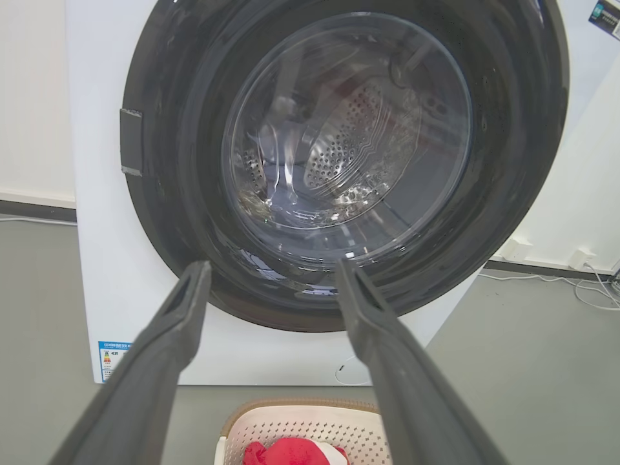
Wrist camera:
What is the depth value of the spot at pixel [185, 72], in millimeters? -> Somewhere near 254 mm.
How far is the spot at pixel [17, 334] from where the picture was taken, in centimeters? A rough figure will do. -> I'd say 53 cm.
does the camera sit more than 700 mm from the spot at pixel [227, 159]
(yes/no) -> no
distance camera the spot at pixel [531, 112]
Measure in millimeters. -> Estimated at 350 mm.
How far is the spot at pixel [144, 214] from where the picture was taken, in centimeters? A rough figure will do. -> Roughly 30 cm.
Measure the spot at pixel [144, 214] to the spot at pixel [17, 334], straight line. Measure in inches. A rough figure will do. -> The distance is about 20 in.
